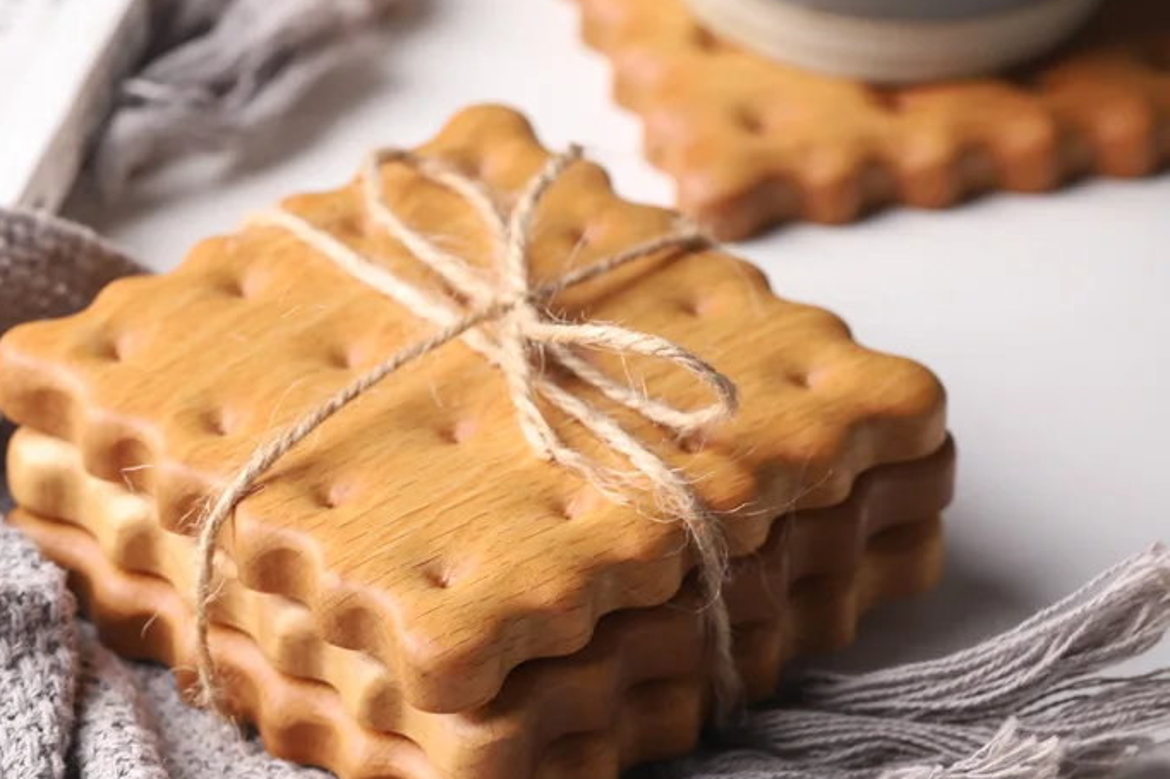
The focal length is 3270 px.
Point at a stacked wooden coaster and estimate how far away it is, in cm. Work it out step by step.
Position in the image: (455, 512)
Opposite edges: (9, 464), (935, 539)
Size in the image = sqrt((935 - 9)^2 + (539 - 464)^2) = 929 px
True size ≈ 13.0 cm
Distance = focal length * true size / size in the image = 3270 * 13.0 / 929 = 45.8 cm
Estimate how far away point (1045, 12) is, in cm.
55.5
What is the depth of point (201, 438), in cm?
45.4
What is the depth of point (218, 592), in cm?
45.9
